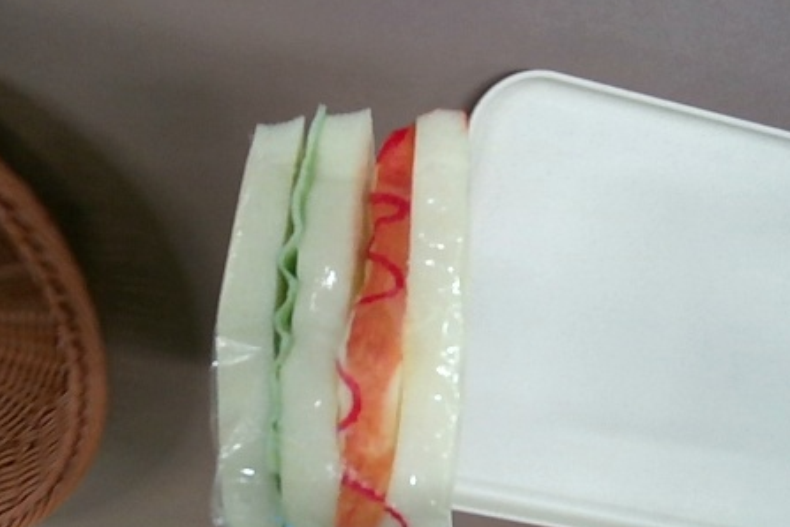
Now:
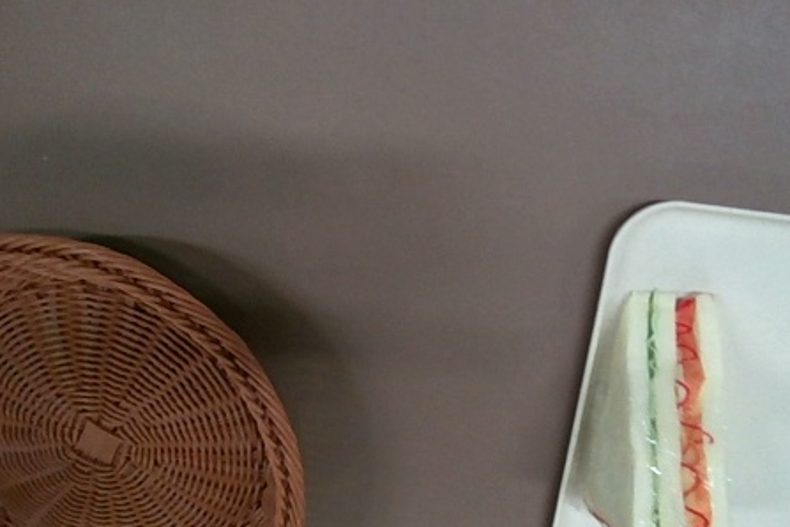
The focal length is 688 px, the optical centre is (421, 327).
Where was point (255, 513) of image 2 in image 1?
[60, 398]
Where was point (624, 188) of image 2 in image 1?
[492, 50]
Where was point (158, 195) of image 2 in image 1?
out of view
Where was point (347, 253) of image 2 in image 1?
[168, 98]
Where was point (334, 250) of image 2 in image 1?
[152, 93]
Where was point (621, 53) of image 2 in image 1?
out of view
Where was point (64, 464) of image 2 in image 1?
out of view
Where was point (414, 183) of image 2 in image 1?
[249, 17]
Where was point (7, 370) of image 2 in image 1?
out of view
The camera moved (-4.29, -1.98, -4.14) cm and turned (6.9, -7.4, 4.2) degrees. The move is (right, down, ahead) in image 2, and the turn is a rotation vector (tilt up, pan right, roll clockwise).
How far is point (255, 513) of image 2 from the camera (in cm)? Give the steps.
In image 1: (60, 398)
Lens distortion: small
Corrected for the turn = (60, 398) rotated by (-6.9, 7.4, -4.2) degrees = (169, 499)
Shift in x = 169 - 255 = -86 px
Pixels from centre = 169 - 421 = -252 px
Depth = (focal length × move right - pixels from centre × move ahead) / shift = (688 × (-4.29) - (-252) × (-4.14)) / (-86) = (-2951.52 - 1043.28) / (-86) = -3994.8 / (-86) = 46.5 cm
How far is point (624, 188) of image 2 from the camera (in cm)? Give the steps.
In image 1: (492, 50)
Lens distortion: small
Corrected for the turn = (492, 50) rotated by (-6.9, 7.4, -4.2) degrees = (561, 130)
Shift in x = 561 - 624 = -63 px
Pixels from centre = 561 - 421 = 140 px
Depth = (focal length × move right - pixels from centre × move ahead) / shift = (688 × (-4.29) - 140 × (-4.14)) / (-63) = (-2951.52 - (-579.6)) / (-63) = -2371.92 / (-63) = 37.6 cm
